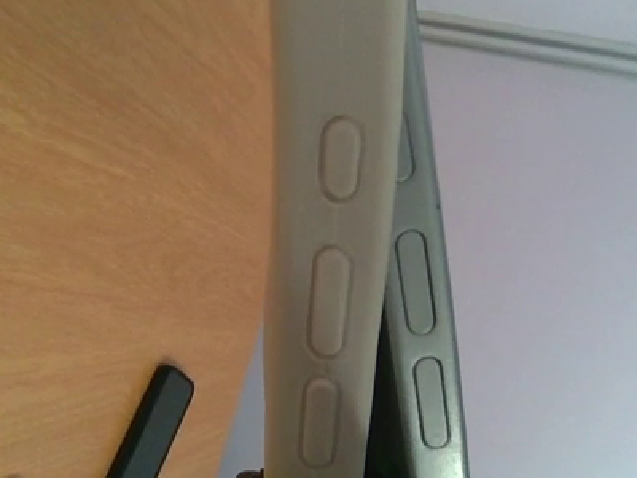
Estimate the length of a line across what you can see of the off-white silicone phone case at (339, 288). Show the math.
Actual size ≈ 1.2 cm
Opposite edges: (268, 288), (383, 289)
Size in the image = √((383 − 268)² + (289 − 288)²) = 115 px
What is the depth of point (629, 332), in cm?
72.3
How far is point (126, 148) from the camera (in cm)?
41.8
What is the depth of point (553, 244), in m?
0.75
